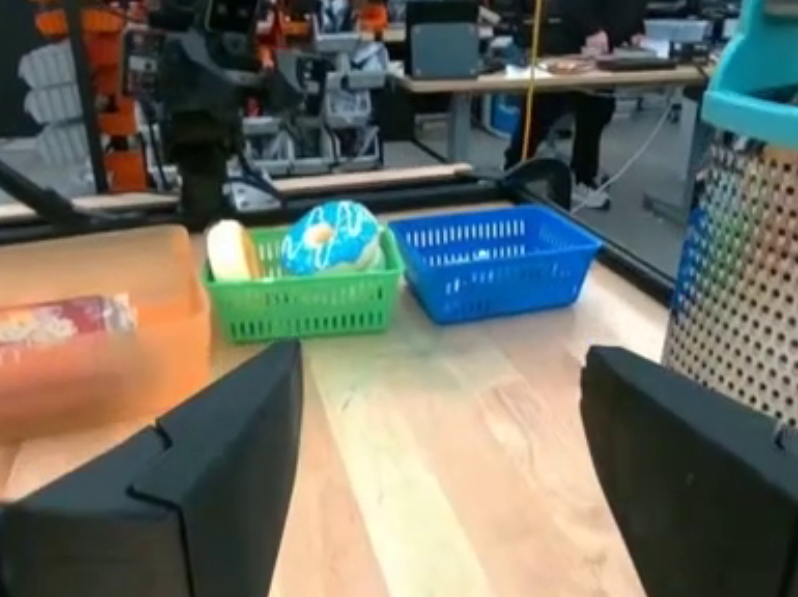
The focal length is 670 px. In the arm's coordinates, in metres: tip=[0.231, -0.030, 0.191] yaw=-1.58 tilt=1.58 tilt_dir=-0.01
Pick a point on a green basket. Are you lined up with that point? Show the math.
Green basket: pixel (340, 303)
Spot straight below the gripper: below the image
Offset right in the image ≈ -0.044 m
Offset up in the image ≈ 0.370 m
Image right, in the arm's axes = (cos(yaw), sin(yaw)) = (cos(-1.58), sin(-1.58)) = (-0.009, -1.000)
Image up, in the arm's axes = (-sin(yaw), cos(yaw)) = (1.000, -0.009)
Move = offset right × image right + offset up × image up = -0.044 × (-0.009, -1.000) + 0.370 × (1.000, -0.009) = (0.370, 0.041) m
Goal = tip + move = (0.231, -0.030) + (0.370, 0.041) = (0.601, 0.011) m
Distance to move = √(0.370² + 0.041²) = 0.372 m
Lined up (within 0.02 m)? 0.372 ≥ 0.02, so no
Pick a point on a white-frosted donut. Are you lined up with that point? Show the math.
White-frosted donut: pixel (231, 249)
Spot straight below the gripper: below the image
Offset right in the image ≈ -0.127 m
Offset up in the image ≈ 0.383 m
Image right, in the arm's axes = (cos(yaw), sin(yaw)) = (cos(-1.58), sin(-1.58)) = (-0.009, -1.000)
Image up, in the arm's axes = (-sin(yaw), cos(yaw)) = (1.000, -0.009)
Move = offset right × image right + offset up × image up = -0.127 × (-0.009, -1.000) + 0.383 × (1.000, -0.009) = (0.384, 0.124) m
Goal = tip + move = (0.231, -0.030) + (0.384, 0.124) = (0.615, 0.094) m
Distance to move = √(0.384² + 0.124²) = 0.404 m
Lined up (within 0.02 m)? 0.404 ≥ 0.02, so no
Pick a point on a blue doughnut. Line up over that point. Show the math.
Blue doughnut: pixel (332, 241)
Spot straight below the gripper: below the image
Offset right in the image ≈ -0.050 m
Offset up in the image ≈ 0.389 m
Image right, in the arm's axes = (cos(yaw), sin(yaw)) = (cos(-1.58), sin(-1.58)) = (-0.009, -1.000)
Image up, in the arm's axes = (-sin(yaw), cos(yaw)) = (1.000, -0.009)
Move = offset right × image right + offset up × image up = -0.050 × (-0.009, -1.000) + 0.389 × (1.000, -0.009) = (0.389, 0.046) m
Goal = tip + move = (0.231, -0.030) + (0.389, 0.046) = (0.620, 0.016) m
Distance to move = √(0.389² + 0.046²) = 0.392 m
Lined up before the move (within 0.02 m)? 0.392 ≥ 0.02, so no
